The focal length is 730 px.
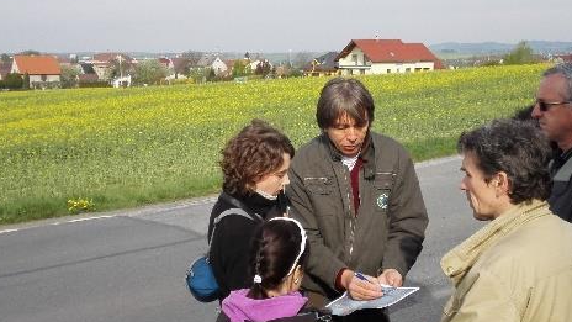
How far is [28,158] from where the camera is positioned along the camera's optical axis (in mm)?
16954

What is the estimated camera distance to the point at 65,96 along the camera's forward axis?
4167 cm

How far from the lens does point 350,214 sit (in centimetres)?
309

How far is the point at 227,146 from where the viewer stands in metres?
2.94

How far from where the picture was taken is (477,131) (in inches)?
88.1

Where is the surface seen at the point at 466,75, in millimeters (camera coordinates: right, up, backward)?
(9337, 4393, -37821)

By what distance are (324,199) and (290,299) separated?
0.79m

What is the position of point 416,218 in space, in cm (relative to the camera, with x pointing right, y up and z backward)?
(58, -26, -324)

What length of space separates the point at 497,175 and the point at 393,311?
3492 millimetres

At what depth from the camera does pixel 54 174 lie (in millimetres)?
13663

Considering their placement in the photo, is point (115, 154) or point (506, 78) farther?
point (506, 78)

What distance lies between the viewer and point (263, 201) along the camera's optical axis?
2.90 meters

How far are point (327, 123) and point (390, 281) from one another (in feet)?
2.32

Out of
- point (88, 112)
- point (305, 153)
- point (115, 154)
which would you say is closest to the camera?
point (305, 153)

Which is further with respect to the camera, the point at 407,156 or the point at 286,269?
the point at 407,156

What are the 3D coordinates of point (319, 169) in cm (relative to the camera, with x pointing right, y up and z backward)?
(14, -4, -309)

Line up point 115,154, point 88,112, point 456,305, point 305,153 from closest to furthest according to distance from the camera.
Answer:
point 456,305 → point 305,153 → point 115,154 → point 88,112

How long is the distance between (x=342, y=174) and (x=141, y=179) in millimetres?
9943

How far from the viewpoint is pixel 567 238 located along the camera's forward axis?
2.04 m

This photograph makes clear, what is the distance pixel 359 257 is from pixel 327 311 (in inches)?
13.9

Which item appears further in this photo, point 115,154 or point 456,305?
point 115,154

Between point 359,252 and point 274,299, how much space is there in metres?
0.85

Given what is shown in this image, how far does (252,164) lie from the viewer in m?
2.85
